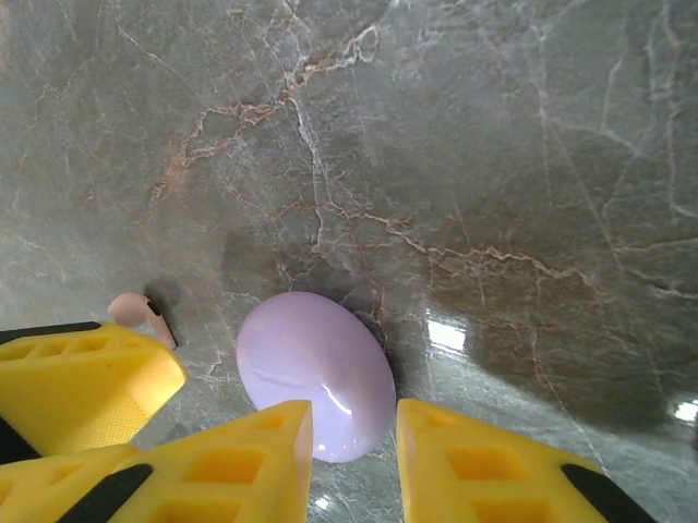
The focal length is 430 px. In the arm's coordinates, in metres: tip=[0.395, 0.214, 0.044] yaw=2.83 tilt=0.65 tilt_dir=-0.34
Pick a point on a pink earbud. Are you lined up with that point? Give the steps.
Pink earbud: pixel (141, 311)
Where the gripper would land, going straight down: (378, 395)
Error right in the image ≈ -0.126 m
Error up in the image ≈ -0.027 m, after correcting for the viewing angle (in raw pixels, the point is above the landing spot)
Image right, in the arm's axes = (cos(yaw), sin(yaw)) = (cos(2.83), sin(2.83)) = (-0.952, 0.307)
Image up, in the arm's axes = (-sin(yaw), cos(yaw)) = (-0.307, -0.952)
Move = error right * image right + error up * image up = -0.126 * (-0.952, 0.307) + (-0.027) * (-0.307, -0.952) = (0.128, -0.013) m
Goal = tip + move = (0.395, 0.214) + (0.128, -0.013) = (0.523, 0.201) m
Distance to move = sqrt(0.128^2 + (-0.013)^2) = 0.129 m
Lined up (within 0.02 m)? 0.129 >= 0.02, so no
